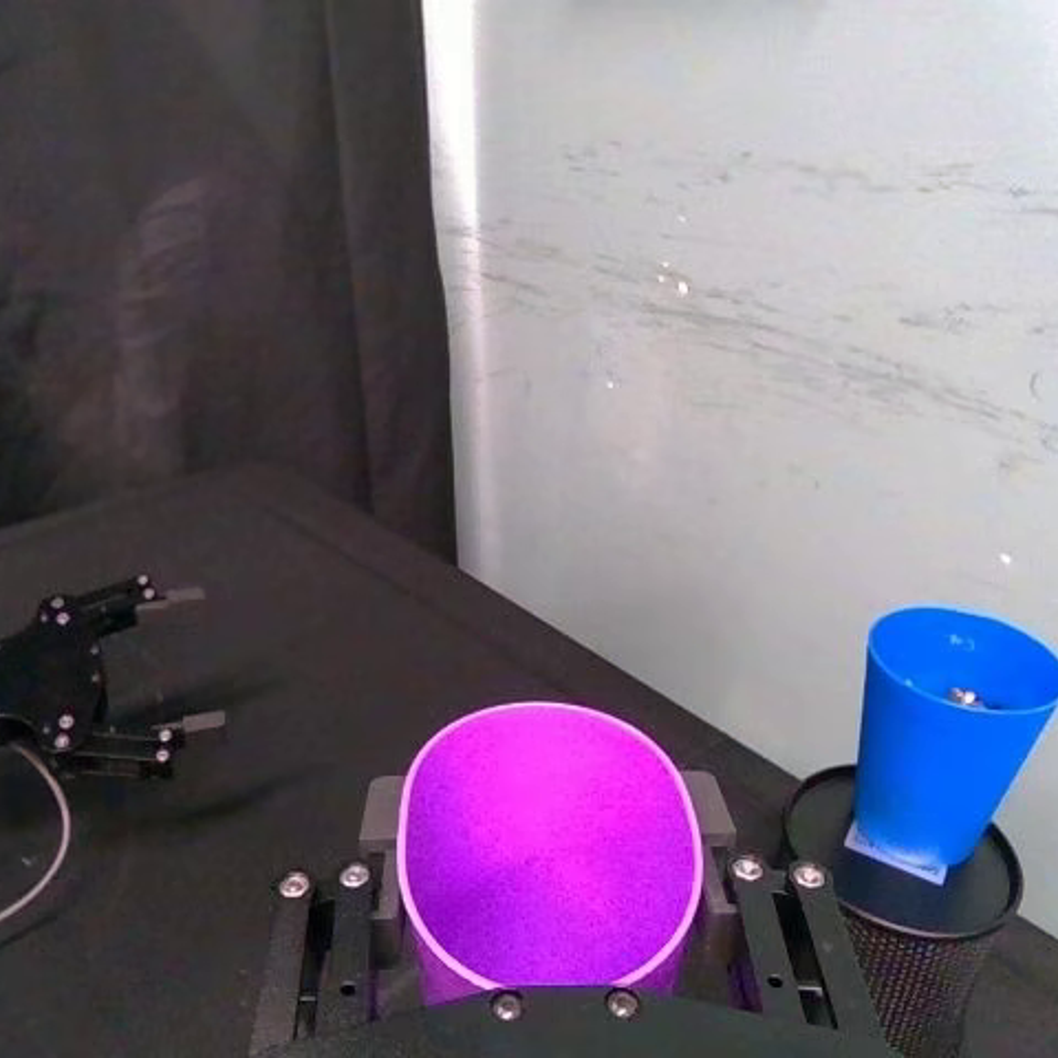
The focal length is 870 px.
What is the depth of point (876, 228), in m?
0.62
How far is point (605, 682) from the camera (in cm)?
57.3
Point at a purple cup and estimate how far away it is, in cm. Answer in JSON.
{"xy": [547, 827], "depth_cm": 16.8}
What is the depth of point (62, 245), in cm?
74.9
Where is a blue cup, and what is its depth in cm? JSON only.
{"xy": [937, 704], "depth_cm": 28.2}
